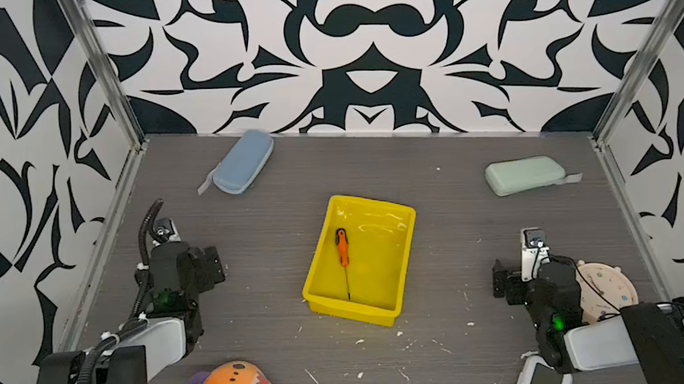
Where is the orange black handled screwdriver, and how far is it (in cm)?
(341, 235), 102.1 cm
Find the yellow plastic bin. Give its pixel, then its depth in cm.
(380, 235), 104.7 cm
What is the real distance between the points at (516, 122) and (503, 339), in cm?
59.9
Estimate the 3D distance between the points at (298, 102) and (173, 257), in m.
0.59
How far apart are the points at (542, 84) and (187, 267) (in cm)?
90.1
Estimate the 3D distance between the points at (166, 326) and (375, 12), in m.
0.74
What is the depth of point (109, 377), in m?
0.46
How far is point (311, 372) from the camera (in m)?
0.86
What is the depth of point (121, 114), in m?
1.19
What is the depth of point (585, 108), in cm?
121.4
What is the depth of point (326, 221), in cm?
98.9
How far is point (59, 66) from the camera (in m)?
0.97
